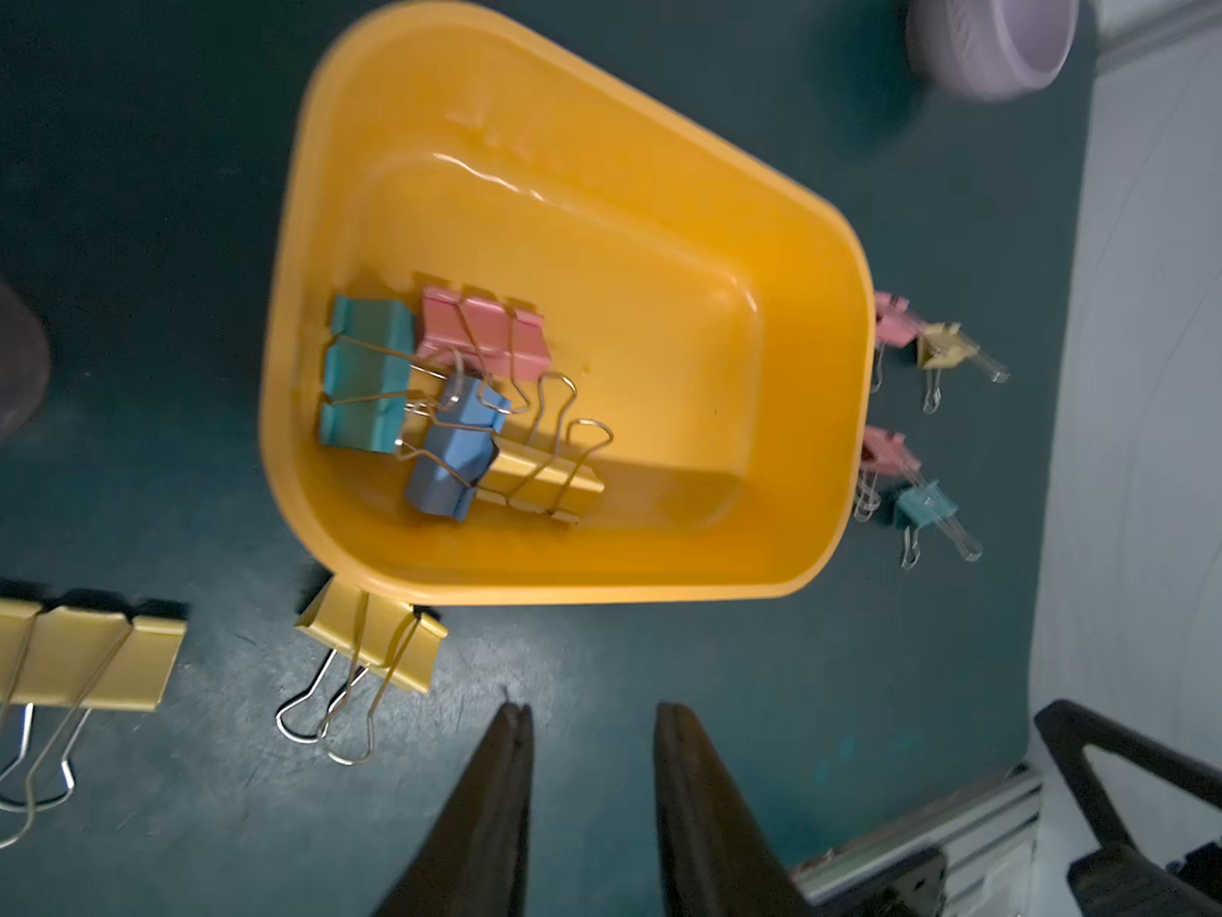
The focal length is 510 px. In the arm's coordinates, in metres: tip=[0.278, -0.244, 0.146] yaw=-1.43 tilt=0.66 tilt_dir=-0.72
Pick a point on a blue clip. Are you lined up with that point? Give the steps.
Blue clip: pixel (438, 494)
Spot straight below the gripper: (478, 608)
Gap right in the picture ≈ 0.000 m
Gap up in the picture ≈ 0.027 m
Picture right, in the arm's axes = (cos(yaw), sin(yaw)) = (cos(-1.43), sin(-1.43)) = (0.140, -0.990)
Picture up, in the arm's axes = (-sin(yaw), cos(yaw)) = (0.990, 0.140)
Move = gap right × picture right + gap up × picture up = 0.000 × (0.140, -0.990) + 0.027 × (0.990, 0.140) = (0.027, 0.004) m
New position = tip + move = (0.278, -0.244) + (0.027, 0.004) = (0.305, -0.240) m
Length of the move = √(0.027² + 0.004²) = 0.027 m
Lined up (within 0.02 m)? 0.027 ≥ 0.02, so no
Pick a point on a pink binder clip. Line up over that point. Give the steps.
Pink binder clip: pixel (494, 335)
Spot straight below the gripper: (478, 608)
Gap right in the picture ≈ 0.023 m
Gap up in the picture ≈ 0.084 m
Picture right, in the arm's axes = (cos(yaw), sin(yaw)) = (cos(-1.43), sin(-1.43)) = (0.140, -0.990)
Picture up, in the arm's axes = (-sin(yaw), cos(yaw)) = (0.990, 0.140)
Move = gap right × picture right + gap up × picture up = 0.023 × (0.140, -0.990) + 0.084 × (0.990, 0.140) = (0.086, -0.011) m
New position = tip + move = (0.278, -0.244) + (0.086, -0.011) = (0.364, -0.255) m
Length of the move = √(0.086² + (-0.011)²) = 0.087 m
Already lined up (within 0.02 m)? 0.087 ≥ 0.02, so no
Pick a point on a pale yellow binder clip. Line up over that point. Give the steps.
Pale yellow binder clip: pixel (82, 660)
Spot straight below the gripper: (478, 608)
Gap right in the picture ≈ -0.104 m
Gap up in the picture ≈ -0.012 m
Picture right, in the arm's axes = (cos(yaw), sin(yaw)) = (cos(-1.43), sin(-1.43)) = (0.140, -0.990)
Picture up, in the arm's axes = (-sin(yaw), cos(yaw)) = (0.990, 0.140)
Move = gap right × picture right + gap up × picture up = -0.104 × (0.140, -0.990) + (-0.012) × (0.990, 0.140) = (-0.026, 0.101) m
New position = tip + move = (0.278, -0.244) + (-0.026, 0.101) = (0.252, -0.143) m
Length of the move = √((-0.026)² + 0.101²) = 0.104 m
Already lined up (within 0.02 m)? 0.104 ≥ 0.02, so no
